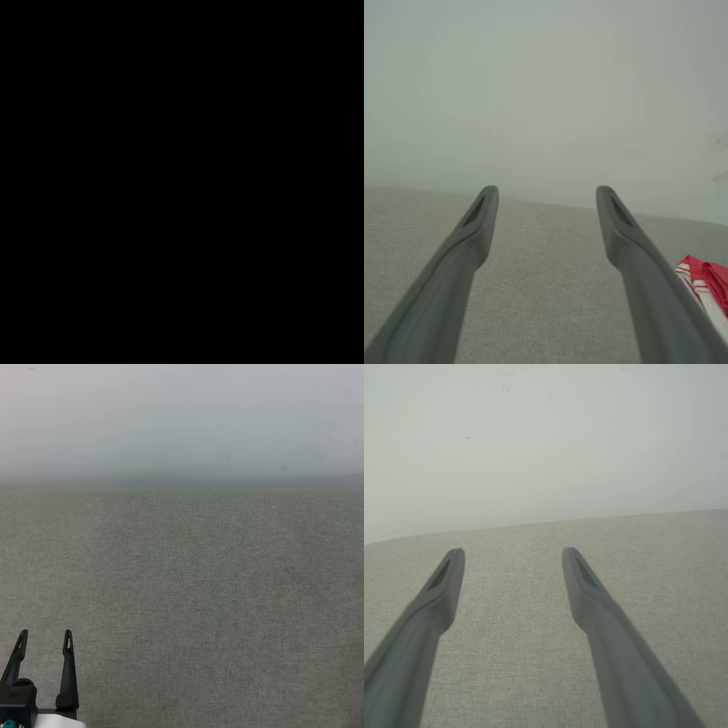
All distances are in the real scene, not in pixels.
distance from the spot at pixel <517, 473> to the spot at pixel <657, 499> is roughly 39.4 cm
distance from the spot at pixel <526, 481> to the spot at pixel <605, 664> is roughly 62.3 cm
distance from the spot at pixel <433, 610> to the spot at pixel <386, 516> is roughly 76.0 cm
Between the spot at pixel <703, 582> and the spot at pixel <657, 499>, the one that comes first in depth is the spot at pixel <703, 582>.
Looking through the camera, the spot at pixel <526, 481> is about 65.4 cm away.
